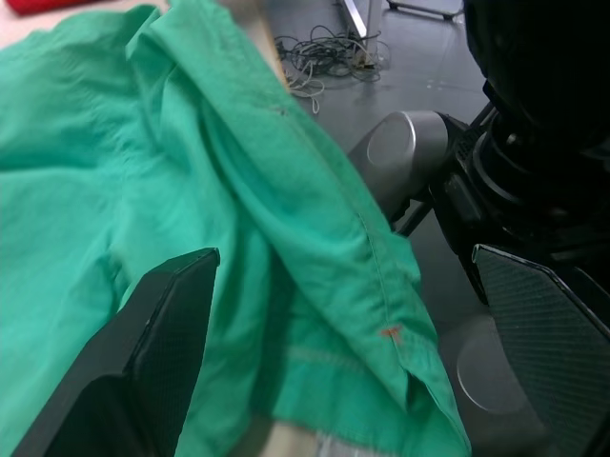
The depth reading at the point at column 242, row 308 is 0.156 m.
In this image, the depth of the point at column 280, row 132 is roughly 0.147 m.
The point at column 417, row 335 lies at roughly 0.145 m from the camera.
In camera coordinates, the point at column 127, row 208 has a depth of 0.161 m.
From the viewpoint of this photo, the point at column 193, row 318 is 0.081 m away.
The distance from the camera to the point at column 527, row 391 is 0.078 m.
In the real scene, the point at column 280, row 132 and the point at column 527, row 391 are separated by 0.115 m, point to point.
